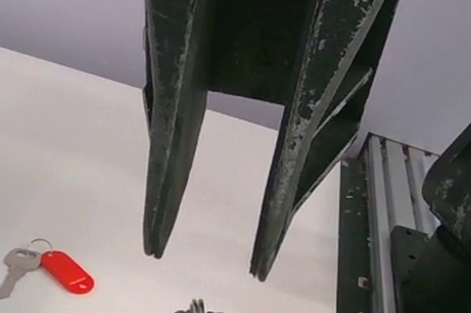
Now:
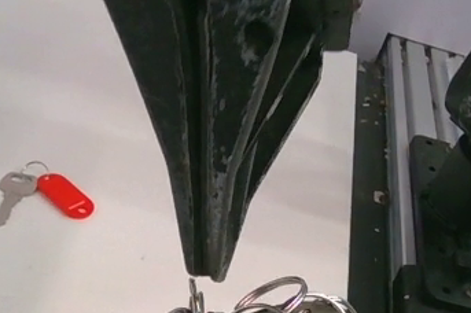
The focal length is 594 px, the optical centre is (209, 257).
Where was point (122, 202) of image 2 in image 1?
[120, 280]
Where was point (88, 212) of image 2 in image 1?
[88, 287]
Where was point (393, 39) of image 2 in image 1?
[373, 138]
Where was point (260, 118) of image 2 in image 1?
moved
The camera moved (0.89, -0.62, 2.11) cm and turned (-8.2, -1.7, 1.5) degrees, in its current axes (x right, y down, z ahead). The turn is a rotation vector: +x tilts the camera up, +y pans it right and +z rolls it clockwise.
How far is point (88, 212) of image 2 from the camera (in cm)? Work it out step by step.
Same point in image 1: (88, 287)
Lens distortion: small
Corrected for the turn = (88, 287) rotated by (8.2, 1.7, -1.5) degrees = (106, 205)
Parallax in x = 106 - 88 = 18 px
Pixels from centre = 106 - 209 = -103 px
Depth = (focal length * move right - pixels from centre * move ahead) / parallax = (594 * 0.89 - (-103) * 2.11) / 18 = (528.66 - (-217.33)) / 18 = 745.99 / 18 = 41.4 cm
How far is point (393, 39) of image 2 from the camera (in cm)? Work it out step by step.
Same point in image 1: (373, 138)
Lens distortion: small
Corrected for the turn = (373, 138) rotated by (8.2, 1.7, -1.5) degrees = (395, 40)
Parallax in x = 395 - 393 = 2 px, too small to triangulate
Estimated depth: about 68.7 cm
